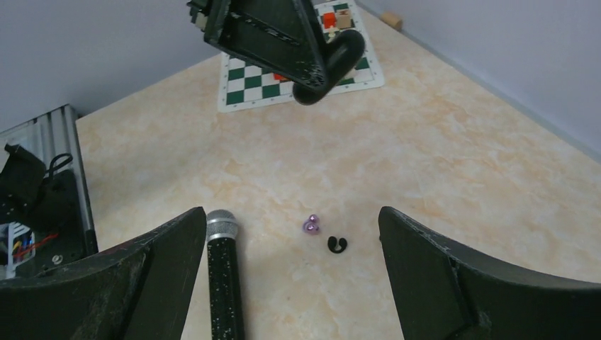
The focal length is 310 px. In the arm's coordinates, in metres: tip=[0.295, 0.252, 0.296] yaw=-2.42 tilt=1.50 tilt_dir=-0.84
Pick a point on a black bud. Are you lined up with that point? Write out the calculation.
Black bud: pixel (336, 244)
Spot straight below the gripper: (318, 323)
Gap right in the picture ≈ 0.029 m
Gap up in the picture ≈ 0.098 m
Picture right, in the arm's axes = (cos(yaw), sin(yaw)) = (cos(-2.42), sin(-2.42)) = (-0.751, -0.661)
Picture up, in the arm's axes = (-sin(yaw), cos(yaw)) = (0.661, -0.751)
Move = gap right × picture right + gap up × picture up = 0.029 × (-0.751, -0.661) + 0.098 × (0.661, -0.751) = (0.043, -0.093) m
Target = tip + move = (0.295, 0.252) + (0.043, -0.093) = (0.338, 0.159) m
Distance to move = √(0.043² + (-0.093)²) = 0.102 m
Lined up (within 0.02 m)? 0.102 ≥ 0.02, so no
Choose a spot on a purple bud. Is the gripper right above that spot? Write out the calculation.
Purple bud: pixel (311, 225)
Spot straight below the gripper: (318, 323)
Gap right in the picture ≈ -0.005 m
Gap up in the picture ≈ 0.124 m
Picture right, in the arm's axes = (cos(yaw), sin(yaw)) = (cos(-2.42), sin(-2.42)) = (-0.751, -0.661)
Picture up, in the arm's axes = (-sin(yaw), cos(yaw)) = (0.661, -0.751)
Move = gap right × picture right + gap up × picture up = -0.005 × (-0.751, -0.661) + 0.124 × (0.661, -0.751) = (0.086, -0.090) m
Target = tip + move = (0.295, 0.252) + (0.086, -0.090) = (0.381, 0.162) m
Distance to move = √(0.086² + (-0.090)²) = 0.124 m
Lined up (within 0.02 m)? 0.124 ≥ 0.02, so no
